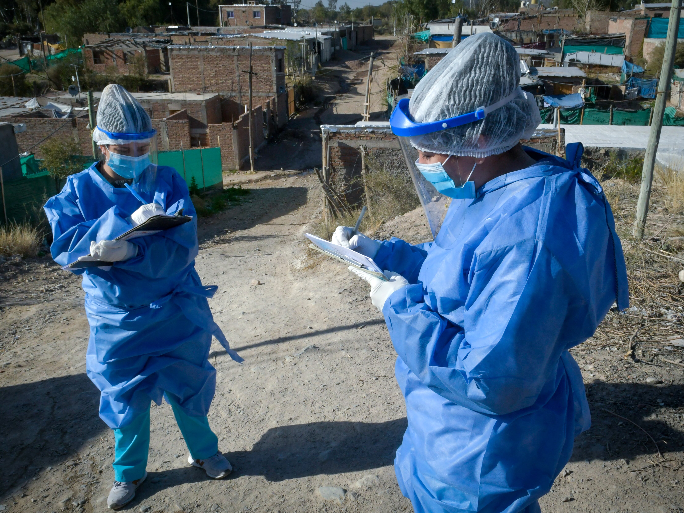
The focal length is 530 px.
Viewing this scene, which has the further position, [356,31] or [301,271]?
[356,31]

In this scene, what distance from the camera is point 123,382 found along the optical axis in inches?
103

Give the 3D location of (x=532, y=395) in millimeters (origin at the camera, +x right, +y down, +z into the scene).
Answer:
(467, 341, 1298)

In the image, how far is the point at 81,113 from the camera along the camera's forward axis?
2293 centimetres

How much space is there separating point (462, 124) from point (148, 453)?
2.59 meters

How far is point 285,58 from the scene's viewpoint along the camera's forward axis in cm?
3487

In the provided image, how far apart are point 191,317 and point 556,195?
196 centimetres

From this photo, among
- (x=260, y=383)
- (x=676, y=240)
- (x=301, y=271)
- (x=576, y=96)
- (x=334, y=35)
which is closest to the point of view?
(x=260, y=383)

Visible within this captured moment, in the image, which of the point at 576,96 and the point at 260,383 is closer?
the point at 260,383

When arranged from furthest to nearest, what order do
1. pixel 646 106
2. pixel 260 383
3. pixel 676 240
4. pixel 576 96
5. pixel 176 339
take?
pixel 646 106, pixel 576 96, pixel 676 240, pixel 260 383, pixel 176 339

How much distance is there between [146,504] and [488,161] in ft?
8.30

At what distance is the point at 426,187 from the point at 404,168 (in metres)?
8.36

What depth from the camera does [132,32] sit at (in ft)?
146

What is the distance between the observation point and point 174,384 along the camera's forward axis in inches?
107

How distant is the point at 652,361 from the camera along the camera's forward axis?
135 inches

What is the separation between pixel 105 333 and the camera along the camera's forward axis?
8.41 ft

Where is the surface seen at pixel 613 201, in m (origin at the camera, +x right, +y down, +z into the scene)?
(3.18, -0.65, 6.21)

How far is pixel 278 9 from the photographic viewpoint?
58576mm

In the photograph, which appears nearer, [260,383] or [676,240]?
[260,383]

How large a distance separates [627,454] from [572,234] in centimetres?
208

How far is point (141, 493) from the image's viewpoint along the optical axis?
2.87 m

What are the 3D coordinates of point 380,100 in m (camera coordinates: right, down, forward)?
(2.37, -9.64, 32.63)

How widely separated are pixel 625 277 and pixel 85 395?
3800 mm
